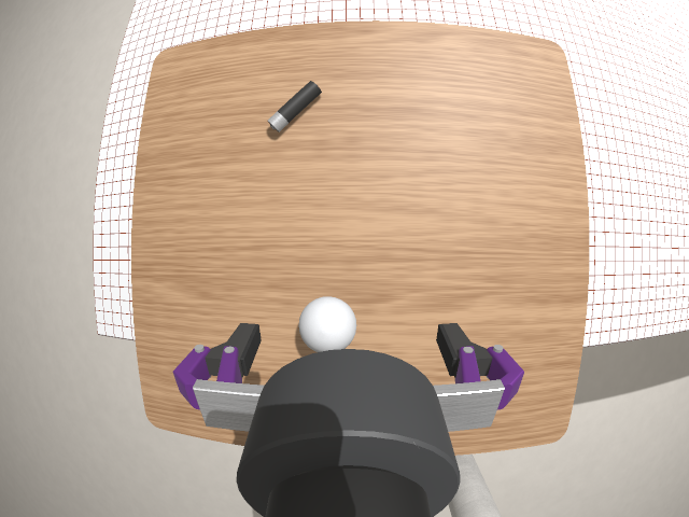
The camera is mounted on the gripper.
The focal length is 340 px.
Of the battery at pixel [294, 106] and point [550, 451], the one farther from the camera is point [550, 451].
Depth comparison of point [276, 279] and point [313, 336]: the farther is point [276, 279].
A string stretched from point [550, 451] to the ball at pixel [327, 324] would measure 121.2 centimeters.
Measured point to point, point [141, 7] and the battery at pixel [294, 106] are 28.4 centimeters apart.
